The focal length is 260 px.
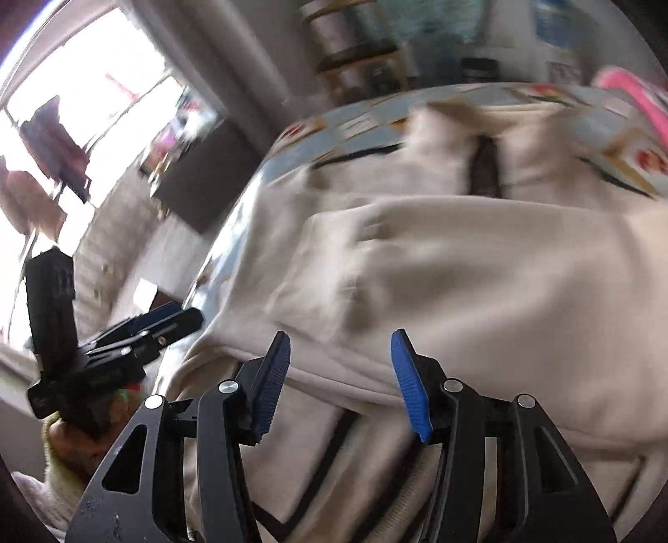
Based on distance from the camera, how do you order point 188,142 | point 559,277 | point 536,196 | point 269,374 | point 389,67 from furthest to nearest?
1. point 389,67
2. point 188,142
3. point 536,196
4. point 559,277
5. point 269,374

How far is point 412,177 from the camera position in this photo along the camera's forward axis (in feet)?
0.827

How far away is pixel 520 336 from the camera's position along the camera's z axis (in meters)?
0.140

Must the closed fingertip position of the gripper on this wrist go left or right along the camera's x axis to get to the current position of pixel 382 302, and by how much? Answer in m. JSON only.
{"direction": "right", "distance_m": 0.032}

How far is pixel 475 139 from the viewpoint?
0.670 feet

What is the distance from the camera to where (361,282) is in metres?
0.212

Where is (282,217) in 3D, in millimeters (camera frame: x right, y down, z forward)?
(-68, -67, 290)

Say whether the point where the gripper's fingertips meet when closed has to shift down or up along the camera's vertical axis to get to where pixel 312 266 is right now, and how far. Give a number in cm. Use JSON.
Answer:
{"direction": "up", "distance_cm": 4.4}

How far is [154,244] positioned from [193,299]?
1920 mm

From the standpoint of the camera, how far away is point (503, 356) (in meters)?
0.140

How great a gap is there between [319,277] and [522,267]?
0.557 feet

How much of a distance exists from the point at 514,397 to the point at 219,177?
150.9 cm

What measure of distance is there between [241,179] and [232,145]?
8.61 inches

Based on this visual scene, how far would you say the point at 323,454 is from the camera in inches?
6.25

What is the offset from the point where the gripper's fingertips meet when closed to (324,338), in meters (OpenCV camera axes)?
(-0.014, 0.014, 0.072)

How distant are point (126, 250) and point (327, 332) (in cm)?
245.6

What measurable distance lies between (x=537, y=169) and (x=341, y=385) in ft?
0.879

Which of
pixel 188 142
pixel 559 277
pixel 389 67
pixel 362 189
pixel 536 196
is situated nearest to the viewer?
pixel 559 277

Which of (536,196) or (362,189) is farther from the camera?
(362,189)

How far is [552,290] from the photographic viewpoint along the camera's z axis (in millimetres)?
139

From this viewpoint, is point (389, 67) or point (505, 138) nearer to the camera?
point (505, 138)

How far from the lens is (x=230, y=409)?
6.8 cm

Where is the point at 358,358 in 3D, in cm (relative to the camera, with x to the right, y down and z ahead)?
(1.3, 6.3, 18.5)

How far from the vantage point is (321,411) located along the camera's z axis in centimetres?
17.8

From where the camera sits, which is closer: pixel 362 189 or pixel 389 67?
pixel 362 189

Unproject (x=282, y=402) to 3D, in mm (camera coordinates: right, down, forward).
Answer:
(-49, 107, 193)

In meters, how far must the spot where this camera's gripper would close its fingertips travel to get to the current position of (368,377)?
0.063
